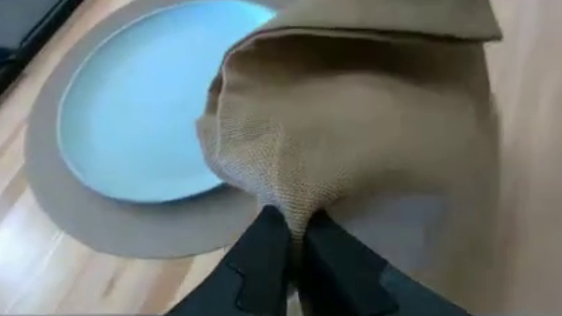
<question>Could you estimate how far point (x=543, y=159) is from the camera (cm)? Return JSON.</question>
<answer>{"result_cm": 36.8}</answer>
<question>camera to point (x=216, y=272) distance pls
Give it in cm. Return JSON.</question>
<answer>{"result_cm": 7.1}</answer>
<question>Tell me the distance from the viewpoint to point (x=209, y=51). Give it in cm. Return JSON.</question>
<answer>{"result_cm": 48.9}</answer>
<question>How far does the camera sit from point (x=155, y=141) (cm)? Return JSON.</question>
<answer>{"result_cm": 43.3}</answer>
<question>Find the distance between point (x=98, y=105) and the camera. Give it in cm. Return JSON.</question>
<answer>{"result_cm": 47.2}</answer>
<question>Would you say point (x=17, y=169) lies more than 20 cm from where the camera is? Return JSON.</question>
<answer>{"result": true}</answer>
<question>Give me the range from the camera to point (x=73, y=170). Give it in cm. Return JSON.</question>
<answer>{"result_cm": 41.3}</answer>
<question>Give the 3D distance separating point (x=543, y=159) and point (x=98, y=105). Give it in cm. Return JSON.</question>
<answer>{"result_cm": 42.3}</answer>
